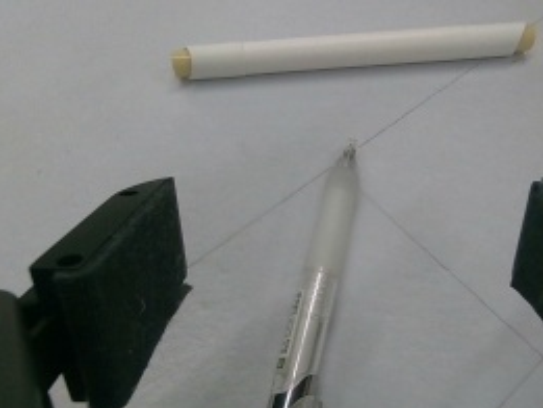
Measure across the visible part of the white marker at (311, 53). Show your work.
Actual span ~ 14.5 cm
Endpoints: (173, 64), (534, 36)
Span in pixels = sqrt((534 - 173)**2 + (64 - 36)**2) = 362 px
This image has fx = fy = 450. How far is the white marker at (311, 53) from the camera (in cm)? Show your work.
Distance = focal length * actual span / span in pixels = 450 * 14.5 / 362 = 18.0 cm
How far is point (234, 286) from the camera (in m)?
0.14
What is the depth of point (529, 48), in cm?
19.2
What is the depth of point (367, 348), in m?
0.13
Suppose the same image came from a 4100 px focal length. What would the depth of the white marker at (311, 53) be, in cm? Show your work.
Distance = focal length * actual span / span in pixels = 4100 * 14.5 / 362 = 164.2 cm
